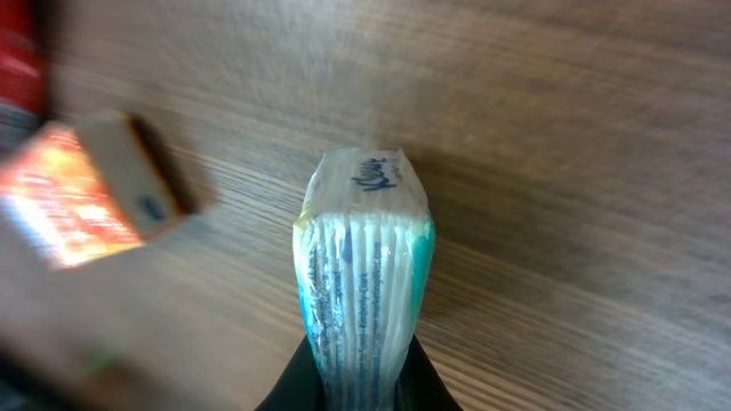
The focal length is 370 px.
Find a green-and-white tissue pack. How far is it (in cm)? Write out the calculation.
Position in the image: (363, 226)
Edge pixels: (297, 279), (426, 279)
Span in the image = 426 - 297 = 129 px
Physical span ≈ 2.2 cm
Distance from the camera = focal length × physical span / span in the image = 370 × 2.2 / 129 = 6.3 cm
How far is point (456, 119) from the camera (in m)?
0.105
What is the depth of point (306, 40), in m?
0.114
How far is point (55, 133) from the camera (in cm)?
13.9
